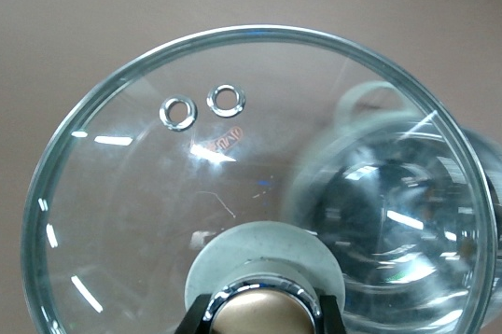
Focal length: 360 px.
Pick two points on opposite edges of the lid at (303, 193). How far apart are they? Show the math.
Real size ≈ 22.6 cm
Edge pixels: (29, 192), (488, 195)
Apparent size = √((488 − 29)² + (195 − 192)²) = 459 px
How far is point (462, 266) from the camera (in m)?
0.198
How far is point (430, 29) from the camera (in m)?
0.430
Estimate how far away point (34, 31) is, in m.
0.436
